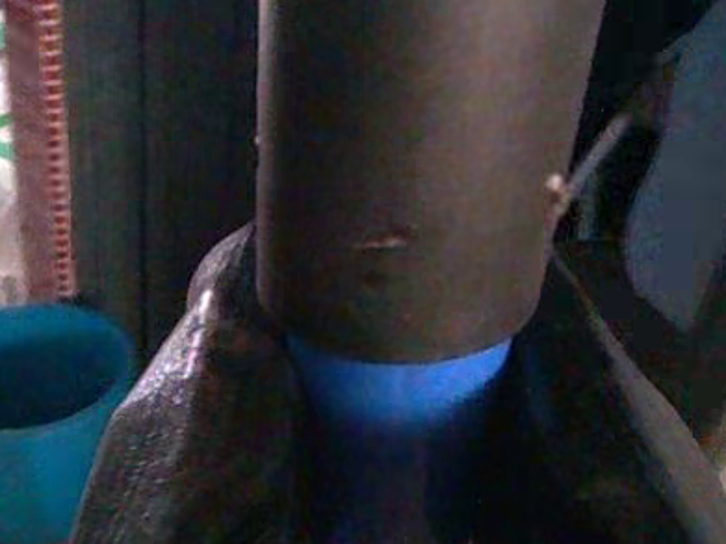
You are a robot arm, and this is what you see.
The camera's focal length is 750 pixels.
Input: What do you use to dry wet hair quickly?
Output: A hair dryer
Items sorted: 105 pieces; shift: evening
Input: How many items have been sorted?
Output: 105 pieces have been sorted.
Input: Seen from the camera, which is farther off, the surface at (272, 310) or the surface at (56, 316)?
Output: The surface at (56, 316)
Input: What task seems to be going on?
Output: The gripper seems to be grasping or handling a brown cylinder.
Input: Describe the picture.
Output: A brownish cylinder with a bright blue area below it sits between dark gripper fingers, with a teal round container at the left.
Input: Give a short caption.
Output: Brown cylinder between dark gripper fingers
